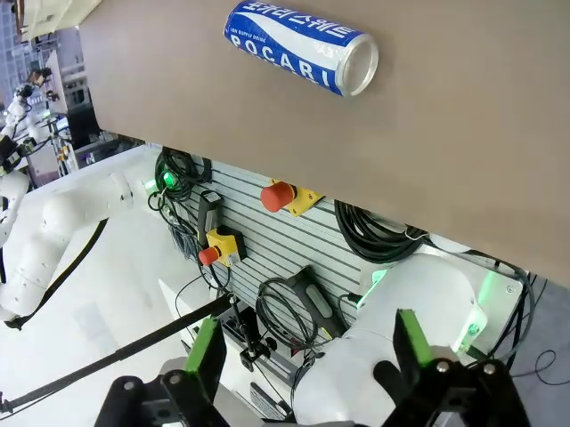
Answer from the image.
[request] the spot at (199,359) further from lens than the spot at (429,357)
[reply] Yes.
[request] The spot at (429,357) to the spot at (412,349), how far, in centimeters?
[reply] 0.8
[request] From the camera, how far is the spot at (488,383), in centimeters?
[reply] 7.3
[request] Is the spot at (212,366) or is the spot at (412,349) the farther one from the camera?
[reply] spot at (212,366)
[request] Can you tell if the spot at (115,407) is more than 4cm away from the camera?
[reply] Yes.
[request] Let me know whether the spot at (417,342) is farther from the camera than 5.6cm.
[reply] Yes.
